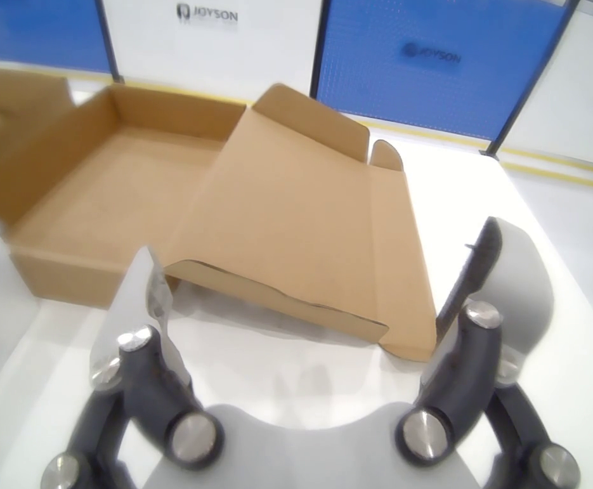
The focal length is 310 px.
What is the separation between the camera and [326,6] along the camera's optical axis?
1826mm

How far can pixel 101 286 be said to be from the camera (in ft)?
0.861

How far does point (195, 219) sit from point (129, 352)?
0.709 feet

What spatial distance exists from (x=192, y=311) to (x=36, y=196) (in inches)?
9.94

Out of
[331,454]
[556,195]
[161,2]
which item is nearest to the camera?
[331,454]

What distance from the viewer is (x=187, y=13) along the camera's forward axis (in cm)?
196.5

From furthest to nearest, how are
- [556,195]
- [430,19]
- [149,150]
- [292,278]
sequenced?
[556,195] → [430,19] → [149,150] → [292,278]

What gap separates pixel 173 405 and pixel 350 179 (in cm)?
39.6

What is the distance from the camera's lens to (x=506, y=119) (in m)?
2.183

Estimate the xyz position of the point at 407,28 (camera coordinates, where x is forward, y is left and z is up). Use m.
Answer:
(1.835, -0.703, 1.389)

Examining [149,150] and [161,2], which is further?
[161,2]

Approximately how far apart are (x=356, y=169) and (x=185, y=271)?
1.014 feet

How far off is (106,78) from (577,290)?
3054mm

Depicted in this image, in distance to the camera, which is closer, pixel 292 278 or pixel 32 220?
pixel 292 278

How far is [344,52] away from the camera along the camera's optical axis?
1992 mm

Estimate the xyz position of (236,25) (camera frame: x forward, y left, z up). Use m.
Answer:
(1.980, 0.410, 1.458)

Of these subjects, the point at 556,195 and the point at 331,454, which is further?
the point at 556,195

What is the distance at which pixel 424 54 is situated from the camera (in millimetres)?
1936

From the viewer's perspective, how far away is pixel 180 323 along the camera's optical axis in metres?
0.286

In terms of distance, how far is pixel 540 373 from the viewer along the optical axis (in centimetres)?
28.2

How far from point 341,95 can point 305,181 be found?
213.6 centimetres

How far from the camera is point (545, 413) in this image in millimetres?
257

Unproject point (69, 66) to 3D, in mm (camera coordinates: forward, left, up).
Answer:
(2338, 1776, 1381)
